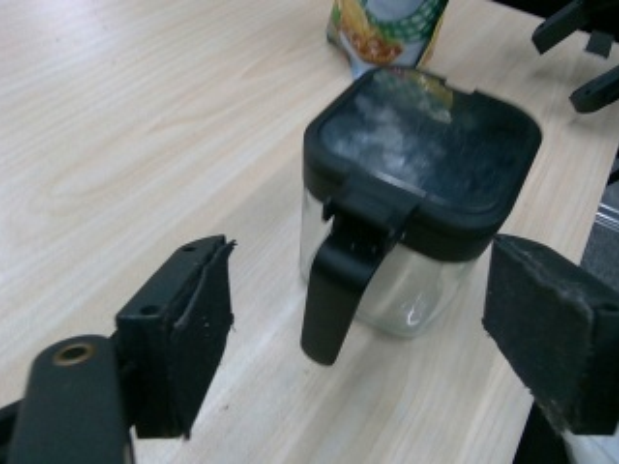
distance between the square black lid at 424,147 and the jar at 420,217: 28 millimeters
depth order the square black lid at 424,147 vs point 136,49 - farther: Point 136,49
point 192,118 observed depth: 282 millimeters
